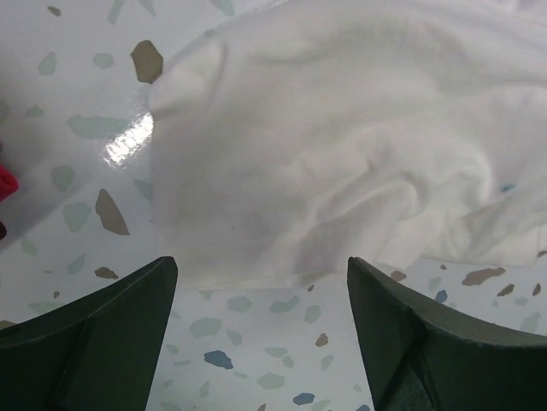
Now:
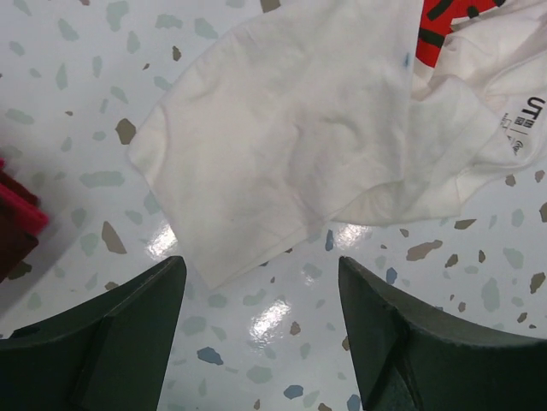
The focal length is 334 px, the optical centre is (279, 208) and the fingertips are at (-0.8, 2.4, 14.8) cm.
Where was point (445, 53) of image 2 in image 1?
out of view
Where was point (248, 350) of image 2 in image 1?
[264, 357]
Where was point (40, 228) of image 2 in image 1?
[5, 196]
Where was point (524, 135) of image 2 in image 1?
out of view
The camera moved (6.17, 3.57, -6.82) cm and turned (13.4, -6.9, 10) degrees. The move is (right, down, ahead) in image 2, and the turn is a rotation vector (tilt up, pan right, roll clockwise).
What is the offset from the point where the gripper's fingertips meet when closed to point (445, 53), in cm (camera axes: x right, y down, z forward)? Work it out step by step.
In image 1: out of view, so can't triangulate
Depth by eye ≈ 25.0 cm
Right of the camera ≈ 12.6 cm
Down from the camera ≈ -11.7 cm
Offset = (right, down, depth) - fingertips = (12.6, -11.7, 25.0) - (-0.8, 2.4, 14.8) = (13.4, -14.1, 10.2) cm
Between the fingers? no
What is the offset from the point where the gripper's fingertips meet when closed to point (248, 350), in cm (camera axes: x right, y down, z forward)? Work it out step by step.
In image 1: (264, 357)
Lens distortion: small
Corrected for the turn = (264, 357) rotated by (-13.4, 6.9, -10) degrees = (343, 462)
Disparity in y = 462 - 350 = 112 px
Pixels from centre = 462 - 208 = 254 px
Depth = (focal length · move down - pixels from centre · move ahead) / disparity = (334 · 3.57 - 254 · (-6.82)) / 112 = (1192.38 - (-1732.28)) / 112 = 2924.66 / 112 = 26.1 cm
Right of the camera = (x - centre x) · depth / focal length = (248 - 279) · 26.1 / 334 = -2.4 cm
Down from the camera = (y - centre y) · depth / focal length = (350 - 208) · 26.1 / 334 = 11.1 cm
Offset = (right, down, depth) - fingertips = (-2.4, 11.1, 26.1) - (-0.8, 2.4, 14.8) = (-1.6, 8.7, 11.3) cm
Between the fingers? no
